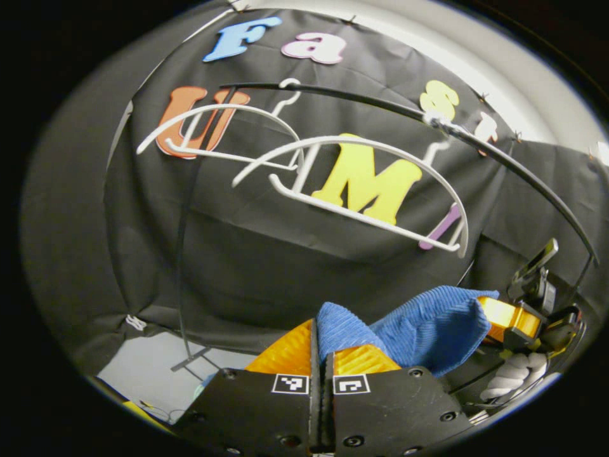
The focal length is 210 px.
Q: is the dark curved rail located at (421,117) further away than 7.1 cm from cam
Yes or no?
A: yes
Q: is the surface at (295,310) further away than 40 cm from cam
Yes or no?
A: yes
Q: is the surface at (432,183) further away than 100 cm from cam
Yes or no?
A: no
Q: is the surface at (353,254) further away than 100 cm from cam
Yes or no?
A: no
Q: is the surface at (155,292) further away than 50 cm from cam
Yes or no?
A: yes
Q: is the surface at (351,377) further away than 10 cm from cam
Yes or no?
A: no
